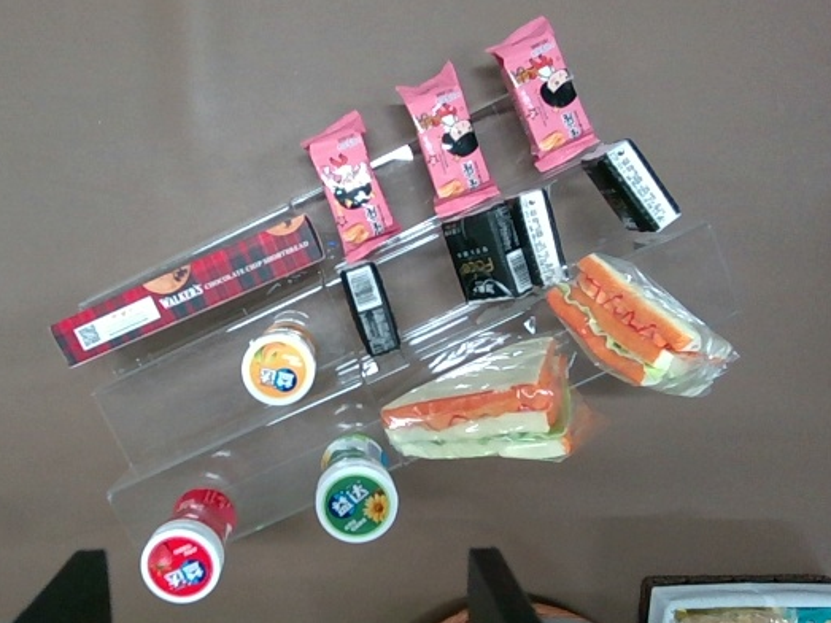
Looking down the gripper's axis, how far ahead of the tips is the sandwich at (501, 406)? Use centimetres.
Approx. 24.1 cm.
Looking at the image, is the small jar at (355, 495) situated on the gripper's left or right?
The small jar at (355, 495)? right.
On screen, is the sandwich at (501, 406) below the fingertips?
No.
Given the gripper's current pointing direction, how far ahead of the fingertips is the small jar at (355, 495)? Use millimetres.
Around 244 mm to go.
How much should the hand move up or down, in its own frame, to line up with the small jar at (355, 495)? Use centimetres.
It's 7.9 cm down.
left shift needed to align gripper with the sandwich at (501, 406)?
no
